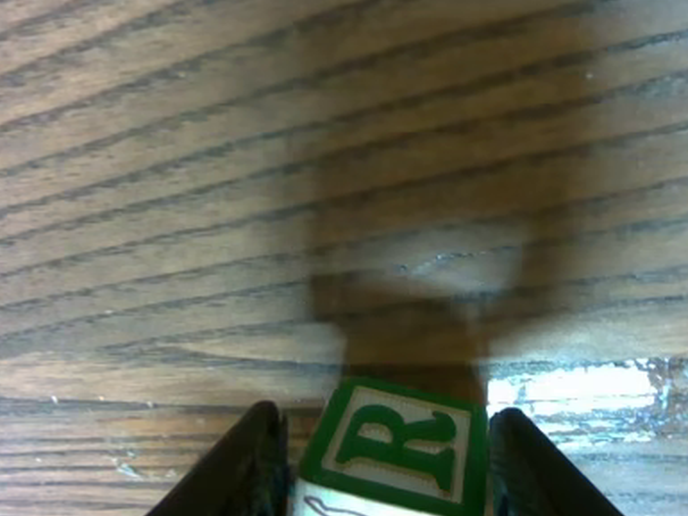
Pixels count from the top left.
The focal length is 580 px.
Fingertips to the small green-lettered wooden cube: how far? A rough figure will do. Spell it out. Answer: fifteen millimetres
